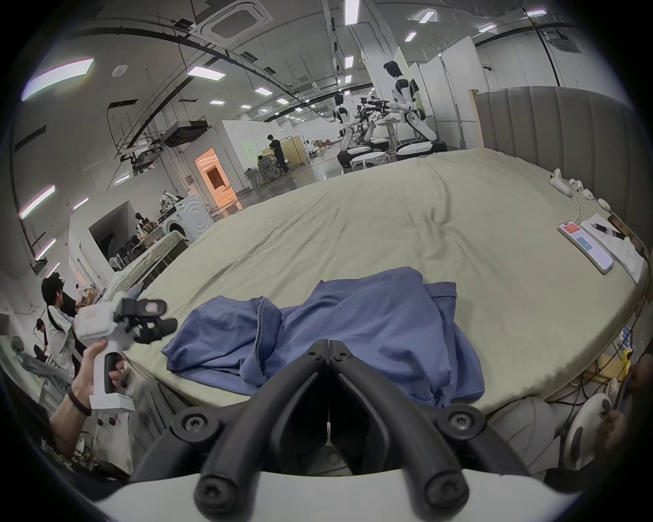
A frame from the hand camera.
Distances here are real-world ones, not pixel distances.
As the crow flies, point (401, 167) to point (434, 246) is 27.2 inches.
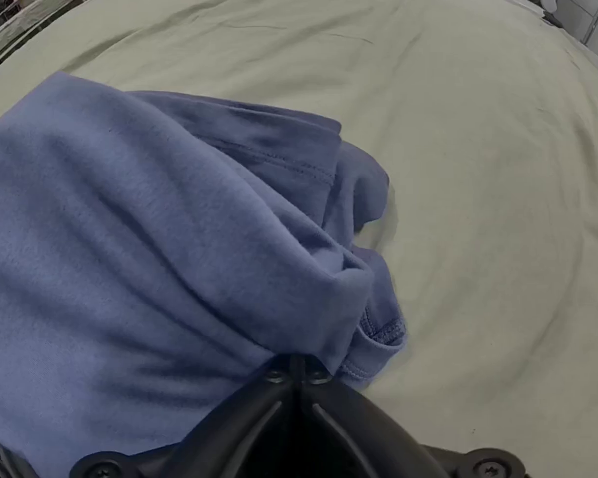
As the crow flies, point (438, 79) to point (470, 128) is 2.2 inches.
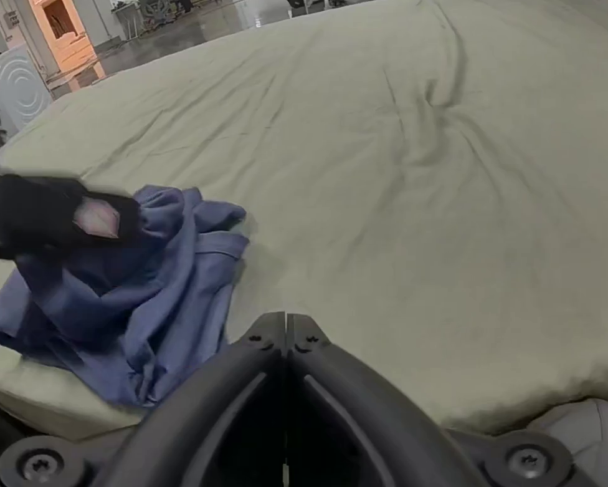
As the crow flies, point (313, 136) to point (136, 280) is 10.0 inches.
